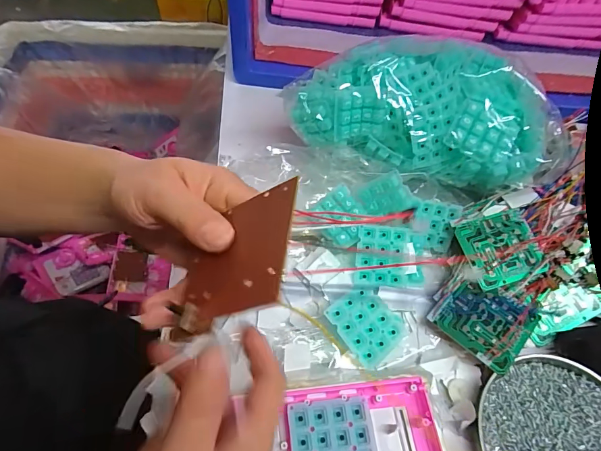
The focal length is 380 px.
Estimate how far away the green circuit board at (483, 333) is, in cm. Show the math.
Endpoints: (439, 299), (517, 357)
True size ≈ 8.6 cm
Size in pixels = √((517 − 439)² + (357 − 299)²) = 97 px
Distance from the camera = focal length × true size ÷ size in pixels = 380 × 8.6 ÷ 97 = 33.7 cm
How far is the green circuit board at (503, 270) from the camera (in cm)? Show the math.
Endpoints: (483, 216), (517, 281)
True size ≈ 7.2 cm
Size in pixels = √((517 − 483)² + (281 − 216)²) = 73 px
Distance from the camera = focal length × true size ÷ size in pixels = 380 × 7.2 ÷ 73 = 37.5 cm
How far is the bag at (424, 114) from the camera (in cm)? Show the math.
Endpoints: (282, 90), (563, 166)
True size ≈ 30.3 cm
Size in pixels = √((563 − 282)² + (166 − 90)²) = 291 px
Distance from the camera = focal length × true size ÷ size in pixels = 380 × 30.3 ÷ 291 = 39.6 cm
